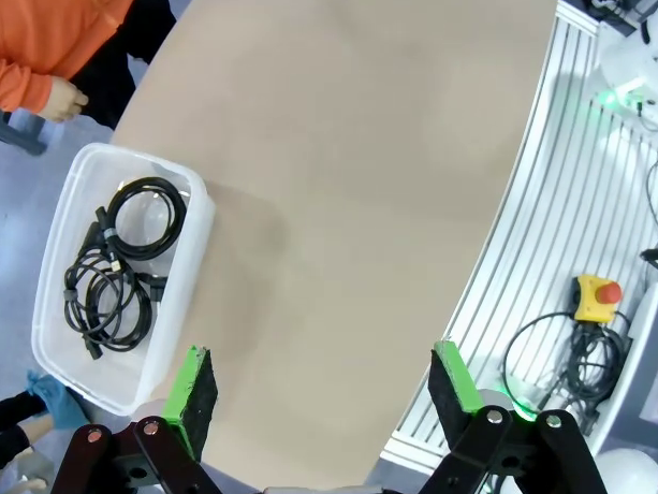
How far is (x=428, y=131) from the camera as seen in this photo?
0.524 meters

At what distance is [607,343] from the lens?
61.0cm

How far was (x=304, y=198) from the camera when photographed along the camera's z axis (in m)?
0.533

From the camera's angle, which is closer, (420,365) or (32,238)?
(420,365)

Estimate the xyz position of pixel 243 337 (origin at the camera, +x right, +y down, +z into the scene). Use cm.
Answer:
(-12.1, 12.8, 53.1)

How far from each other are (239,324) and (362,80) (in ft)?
1.295

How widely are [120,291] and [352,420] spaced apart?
375mm

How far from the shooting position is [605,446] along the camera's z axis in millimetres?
552

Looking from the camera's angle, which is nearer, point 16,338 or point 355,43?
point 355,43

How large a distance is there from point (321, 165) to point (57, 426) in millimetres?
1673

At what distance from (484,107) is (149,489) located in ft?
6.235

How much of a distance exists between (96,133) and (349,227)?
5.082ft

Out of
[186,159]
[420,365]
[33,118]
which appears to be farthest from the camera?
[33,118]

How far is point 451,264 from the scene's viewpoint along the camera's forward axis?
1.685 ft

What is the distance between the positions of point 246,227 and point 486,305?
431mm

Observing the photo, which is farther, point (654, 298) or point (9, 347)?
point (9, 347)

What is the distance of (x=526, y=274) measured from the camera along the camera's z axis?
0.645m

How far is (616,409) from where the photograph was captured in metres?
0.556

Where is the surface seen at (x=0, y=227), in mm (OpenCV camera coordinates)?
(-1754, -116, 1549)

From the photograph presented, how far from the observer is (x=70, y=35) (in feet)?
1.842

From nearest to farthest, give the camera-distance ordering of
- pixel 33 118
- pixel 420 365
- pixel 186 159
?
pixel 420 365 → pixel 186 159 → pixel 33 118

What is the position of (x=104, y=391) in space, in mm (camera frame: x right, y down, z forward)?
(-306, 197, 445)

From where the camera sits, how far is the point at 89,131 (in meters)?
1.514
